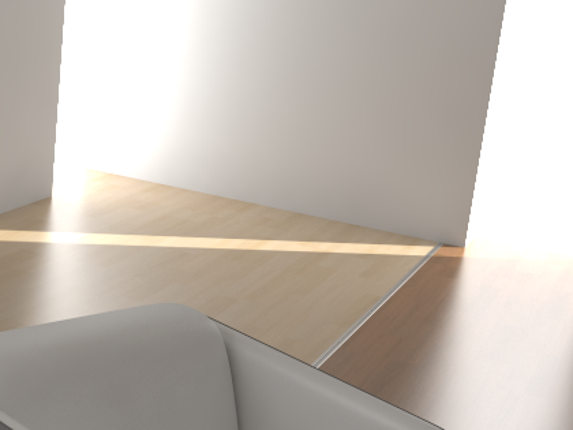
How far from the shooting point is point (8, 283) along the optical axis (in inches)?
198

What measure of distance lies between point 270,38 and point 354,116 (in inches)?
24.5

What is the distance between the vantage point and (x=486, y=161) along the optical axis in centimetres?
656

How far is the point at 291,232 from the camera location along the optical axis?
6.33 metres

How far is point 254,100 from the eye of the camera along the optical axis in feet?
22.0

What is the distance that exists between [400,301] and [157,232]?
4.36 ft

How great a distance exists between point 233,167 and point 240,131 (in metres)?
0.21

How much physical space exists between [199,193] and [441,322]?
7.05 feet

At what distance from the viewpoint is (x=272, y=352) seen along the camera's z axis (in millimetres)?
2789

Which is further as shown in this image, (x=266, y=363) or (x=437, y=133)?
(x=437, y=133)

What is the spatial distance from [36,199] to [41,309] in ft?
5.34

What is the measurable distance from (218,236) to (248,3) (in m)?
1.37

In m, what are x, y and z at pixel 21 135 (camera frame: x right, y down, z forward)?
(-1.31, -0.39, 6.05)

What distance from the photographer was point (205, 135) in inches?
270

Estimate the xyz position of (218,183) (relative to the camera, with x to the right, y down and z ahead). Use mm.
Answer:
(-381, -176, 6885)

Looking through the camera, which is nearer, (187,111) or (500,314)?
(500,314)

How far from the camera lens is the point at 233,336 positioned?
2.87m

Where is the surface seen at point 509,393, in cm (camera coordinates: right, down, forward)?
(84, 67, 449)

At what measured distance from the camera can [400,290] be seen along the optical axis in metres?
5.59

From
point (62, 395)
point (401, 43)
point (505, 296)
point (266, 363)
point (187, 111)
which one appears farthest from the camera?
point (187, 111)

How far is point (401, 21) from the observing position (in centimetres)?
634

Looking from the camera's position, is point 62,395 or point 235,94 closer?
point 62,395

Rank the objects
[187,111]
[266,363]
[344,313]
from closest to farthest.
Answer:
[266,363], [344,313], [187,111]
